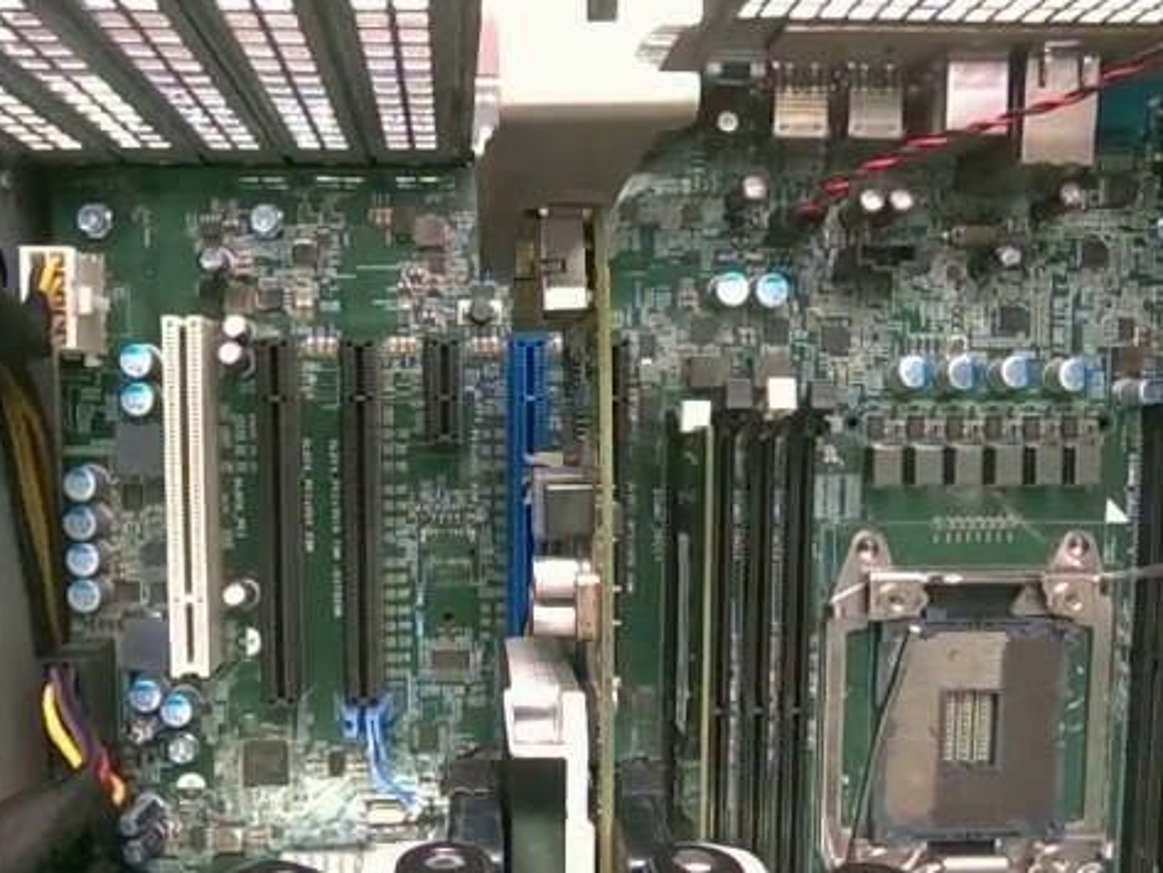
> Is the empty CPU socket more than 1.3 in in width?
Yep
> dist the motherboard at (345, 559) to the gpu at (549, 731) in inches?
4.6 in
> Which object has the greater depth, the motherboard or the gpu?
The motherboard
